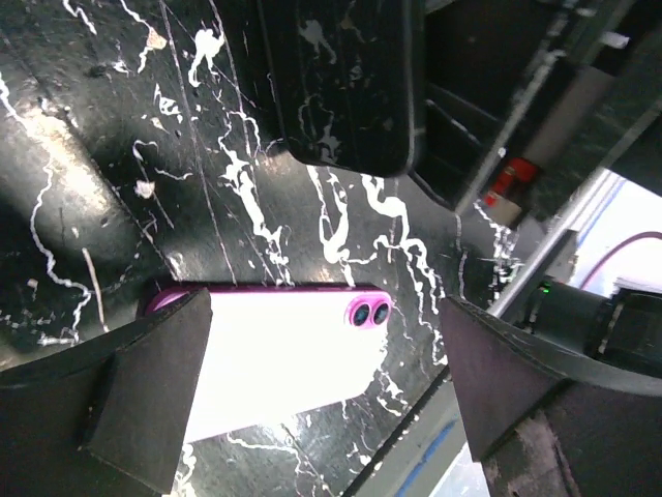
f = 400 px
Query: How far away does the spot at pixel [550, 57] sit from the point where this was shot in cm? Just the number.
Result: 9.0
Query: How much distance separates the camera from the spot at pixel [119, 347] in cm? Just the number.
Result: 9.1
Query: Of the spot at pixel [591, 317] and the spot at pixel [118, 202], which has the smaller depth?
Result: spot at pixel [118, 202]
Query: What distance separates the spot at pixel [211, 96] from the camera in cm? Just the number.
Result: 15.0
